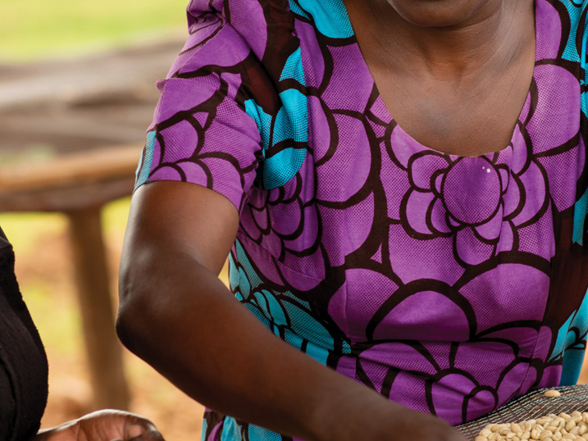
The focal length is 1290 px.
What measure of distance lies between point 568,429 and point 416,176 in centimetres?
44

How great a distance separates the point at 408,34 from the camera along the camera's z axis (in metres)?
1.99

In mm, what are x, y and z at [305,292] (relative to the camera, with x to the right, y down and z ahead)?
(17, 108, 1953)

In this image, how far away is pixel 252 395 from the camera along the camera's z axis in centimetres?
149

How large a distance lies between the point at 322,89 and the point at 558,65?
39 centimetres

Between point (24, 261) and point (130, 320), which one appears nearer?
point (130, 320)

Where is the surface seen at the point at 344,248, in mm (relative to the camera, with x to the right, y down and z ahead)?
(73, 41, 1912)

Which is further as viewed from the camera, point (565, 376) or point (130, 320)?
point (565, 376)

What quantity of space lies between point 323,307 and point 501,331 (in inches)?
11.1

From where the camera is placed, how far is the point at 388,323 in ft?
6.36

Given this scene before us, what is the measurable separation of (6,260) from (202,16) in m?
0.55

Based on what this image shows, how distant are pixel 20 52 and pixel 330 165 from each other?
1155 cm

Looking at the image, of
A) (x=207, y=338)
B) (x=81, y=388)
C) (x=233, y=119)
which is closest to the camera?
(x=207, y=338)

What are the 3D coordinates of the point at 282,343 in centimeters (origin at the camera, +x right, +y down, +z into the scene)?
(-1, 14, 152)

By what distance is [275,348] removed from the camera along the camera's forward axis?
4.93ft

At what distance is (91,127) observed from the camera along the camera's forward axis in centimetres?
494

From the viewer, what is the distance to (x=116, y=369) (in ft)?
17.4

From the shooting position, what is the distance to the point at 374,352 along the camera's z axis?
6.48 feet

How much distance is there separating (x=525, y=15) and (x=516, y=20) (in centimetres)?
3

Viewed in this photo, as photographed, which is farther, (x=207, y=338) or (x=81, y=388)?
(x=81, y=388)

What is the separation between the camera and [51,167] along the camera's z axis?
13.7 feet

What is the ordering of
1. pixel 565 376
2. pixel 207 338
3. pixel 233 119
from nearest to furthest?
pixel 207 338 → pixel 233 119 → pixel 565 376

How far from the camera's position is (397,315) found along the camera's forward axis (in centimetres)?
193
